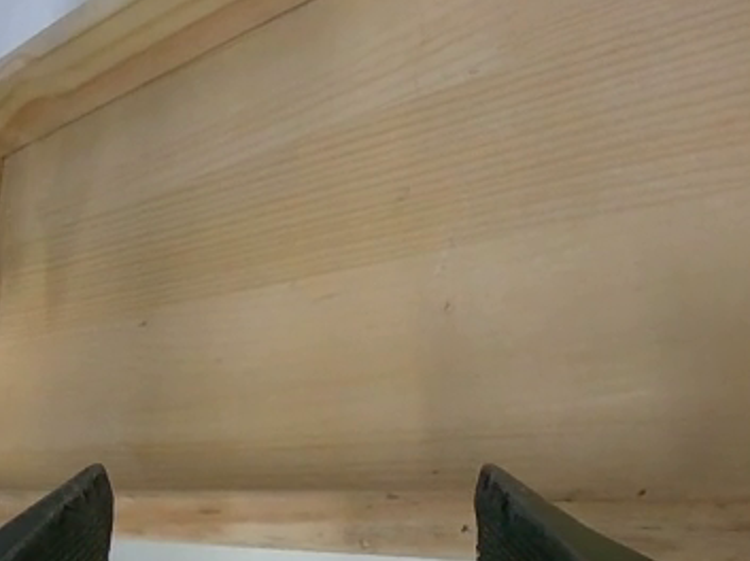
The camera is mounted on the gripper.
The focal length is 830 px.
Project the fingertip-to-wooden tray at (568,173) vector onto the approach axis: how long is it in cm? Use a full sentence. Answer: The along-axis distance from the fingertips to the wooden tray at (568,173) works out to 12.7 cm.
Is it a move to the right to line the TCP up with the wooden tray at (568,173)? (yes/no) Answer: yes
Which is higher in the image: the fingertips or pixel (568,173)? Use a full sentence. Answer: In the image, pixel (568,173) appears higher than the fingertips.
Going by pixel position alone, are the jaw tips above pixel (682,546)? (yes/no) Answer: Yes.
